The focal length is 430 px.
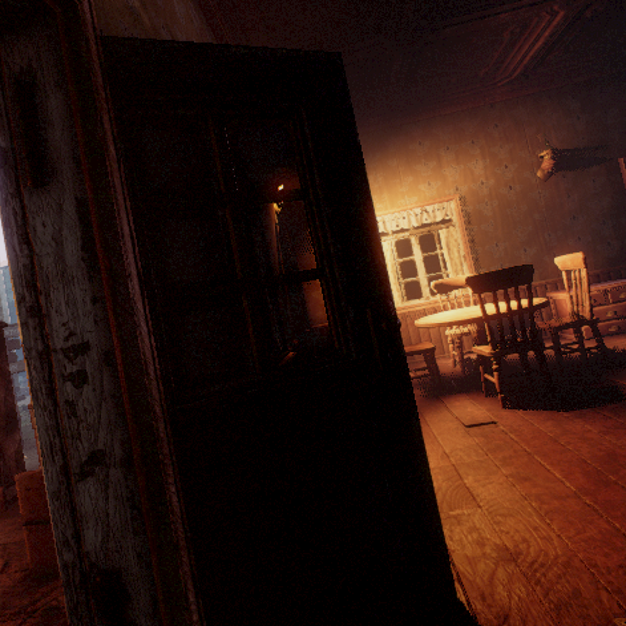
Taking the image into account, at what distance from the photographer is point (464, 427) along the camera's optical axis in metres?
3.62

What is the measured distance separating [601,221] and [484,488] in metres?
5.74

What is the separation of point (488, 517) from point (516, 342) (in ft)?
6.46

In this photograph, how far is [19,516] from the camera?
3.53 m

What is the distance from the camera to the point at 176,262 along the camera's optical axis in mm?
1800

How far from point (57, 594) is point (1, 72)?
2.51 meters

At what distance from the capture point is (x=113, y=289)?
3.68 feet

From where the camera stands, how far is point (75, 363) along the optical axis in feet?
3.81

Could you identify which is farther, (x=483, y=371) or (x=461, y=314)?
(x=461, y=314)

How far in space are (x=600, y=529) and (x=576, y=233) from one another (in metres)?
5.74

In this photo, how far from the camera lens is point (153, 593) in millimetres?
1171

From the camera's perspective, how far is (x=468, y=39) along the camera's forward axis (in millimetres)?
4882

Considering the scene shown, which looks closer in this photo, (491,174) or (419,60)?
(419,60)

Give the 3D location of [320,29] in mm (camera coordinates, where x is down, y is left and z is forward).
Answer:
(-2895, -80, 4121)

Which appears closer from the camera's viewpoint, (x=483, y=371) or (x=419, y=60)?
(x=483, y=371)

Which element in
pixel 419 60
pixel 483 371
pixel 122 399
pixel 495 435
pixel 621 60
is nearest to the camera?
pixel 122 399

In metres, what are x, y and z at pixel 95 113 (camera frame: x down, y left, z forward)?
(-0.56, 0.61, 1.13)

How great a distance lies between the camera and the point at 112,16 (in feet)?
5.20

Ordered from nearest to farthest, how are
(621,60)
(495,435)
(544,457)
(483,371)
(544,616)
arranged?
(544,616), (544,457), (495,435), (483,371), (621,60)

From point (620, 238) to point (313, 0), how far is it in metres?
5.70

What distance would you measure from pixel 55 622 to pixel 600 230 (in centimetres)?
764

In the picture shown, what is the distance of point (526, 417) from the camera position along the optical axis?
3.55 m

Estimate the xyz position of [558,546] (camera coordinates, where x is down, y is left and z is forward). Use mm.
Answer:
(1003, -1064, 1967)
